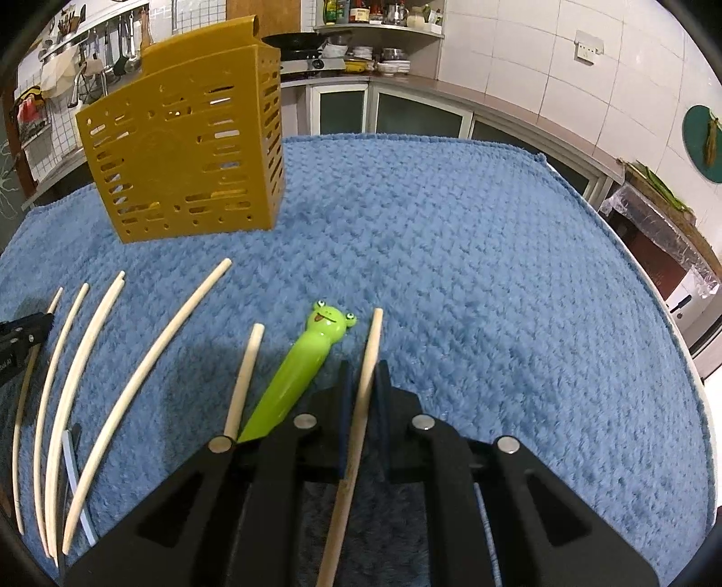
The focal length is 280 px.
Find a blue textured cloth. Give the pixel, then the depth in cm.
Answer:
[474,270], 17.6 cm

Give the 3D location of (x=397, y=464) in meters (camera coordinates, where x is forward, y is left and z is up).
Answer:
(0.063, -0.009, -0.044)

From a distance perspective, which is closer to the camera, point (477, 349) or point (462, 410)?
point (462, 410)

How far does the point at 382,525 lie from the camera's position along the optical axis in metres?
0.08

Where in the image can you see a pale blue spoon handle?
(75, 478)

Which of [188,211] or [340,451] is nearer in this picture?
[340,451]

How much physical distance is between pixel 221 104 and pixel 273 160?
0.215ft

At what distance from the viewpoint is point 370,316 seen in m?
0.15

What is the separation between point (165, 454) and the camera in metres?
0.09

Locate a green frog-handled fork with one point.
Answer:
(312, 352)

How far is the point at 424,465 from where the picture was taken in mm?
63

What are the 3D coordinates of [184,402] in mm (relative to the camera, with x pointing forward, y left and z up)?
(106, 85, -50)

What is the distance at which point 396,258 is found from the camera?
0.18 meters

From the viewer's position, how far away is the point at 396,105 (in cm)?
98.5

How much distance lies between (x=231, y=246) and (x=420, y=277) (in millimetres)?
129

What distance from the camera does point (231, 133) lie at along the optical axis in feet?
0.44

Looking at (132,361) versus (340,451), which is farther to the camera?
(132,361)

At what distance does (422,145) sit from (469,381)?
0.32m

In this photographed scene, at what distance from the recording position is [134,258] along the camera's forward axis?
0.536 feet

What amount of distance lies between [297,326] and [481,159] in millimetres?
333
